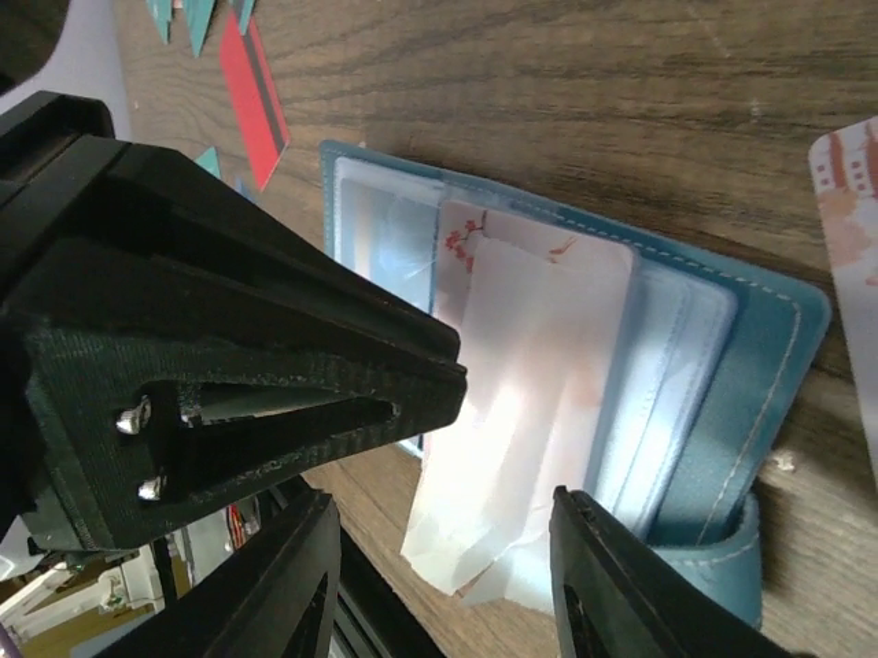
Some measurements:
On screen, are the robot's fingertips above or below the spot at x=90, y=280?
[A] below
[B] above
A
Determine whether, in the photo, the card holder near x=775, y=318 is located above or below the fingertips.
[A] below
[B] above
B
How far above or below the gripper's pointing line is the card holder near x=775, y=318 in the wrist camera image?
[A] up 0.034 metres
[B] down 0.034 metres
A
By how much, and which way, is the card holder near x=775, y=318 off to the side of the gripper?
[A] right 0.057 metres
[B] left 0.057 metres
A
